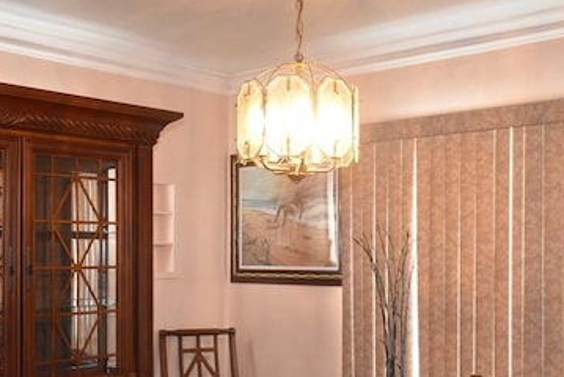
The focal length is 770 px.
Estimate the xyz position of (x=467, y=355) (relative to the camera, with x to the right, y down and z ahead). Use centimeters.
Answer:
(88, 79, 360)

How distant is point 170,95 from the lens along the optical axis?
4.58 meters

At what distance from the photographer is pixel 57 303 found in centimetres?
345

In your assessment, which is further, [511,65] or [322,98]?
[511,65]

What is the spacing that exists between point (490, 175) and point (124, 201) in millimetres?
1731

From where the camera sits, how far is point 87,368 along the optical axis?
3.53m

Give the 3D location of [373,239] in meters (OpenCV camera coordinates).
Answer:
(0.48, 0.27, 4.03)

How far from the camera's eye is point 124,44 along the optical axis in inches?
167

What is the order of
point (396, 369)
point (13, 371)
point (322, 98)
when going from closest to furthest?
point (322, 98), point (13, 371), point (396, 369)

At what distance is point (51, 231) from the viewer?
3.45m

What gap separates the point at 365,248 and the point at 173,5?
1.54m

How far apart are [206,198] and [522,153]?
2006 mm

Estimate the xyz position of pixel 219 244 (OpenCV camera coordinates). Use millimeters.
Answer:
(-392, 350, 4820)

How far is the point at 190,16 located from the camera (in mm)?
3799

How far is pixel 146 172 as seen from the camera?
3784mm

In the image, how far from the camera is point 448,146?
376 centimetres

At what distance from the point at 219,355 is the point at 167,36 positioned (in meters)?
1.88

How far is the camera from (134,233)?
370 centimetres

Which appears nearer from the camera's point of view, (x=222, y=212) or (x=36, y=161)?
(x=36, y=161)

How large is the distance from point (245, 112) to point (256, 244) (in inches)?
88.3

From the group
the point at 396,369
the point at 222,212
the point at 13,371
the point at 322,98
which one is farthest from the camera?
the point at 222,212

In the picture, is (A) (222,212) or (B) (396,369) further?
(A) (222,212)

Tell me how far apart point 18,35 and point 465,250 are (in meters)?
2.40
